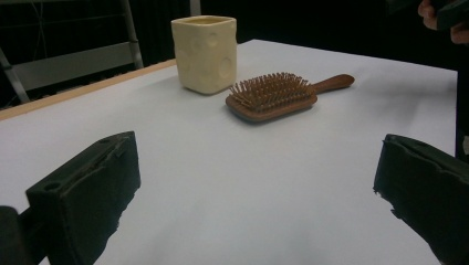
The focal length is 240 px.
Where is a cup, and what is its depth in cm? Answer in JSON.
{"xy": [204, 33], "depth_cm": 34.0}
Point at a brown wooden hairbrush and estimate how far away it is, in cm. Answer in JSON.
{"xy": [272, 95], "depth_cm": 33.8}
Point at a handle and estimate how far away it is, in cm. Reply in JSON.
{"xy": [341, 81], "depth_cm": 41.3}
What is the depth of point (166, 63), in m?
0.599
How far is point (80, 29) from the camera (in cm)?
165.4
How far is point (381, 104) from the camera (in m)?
0.371
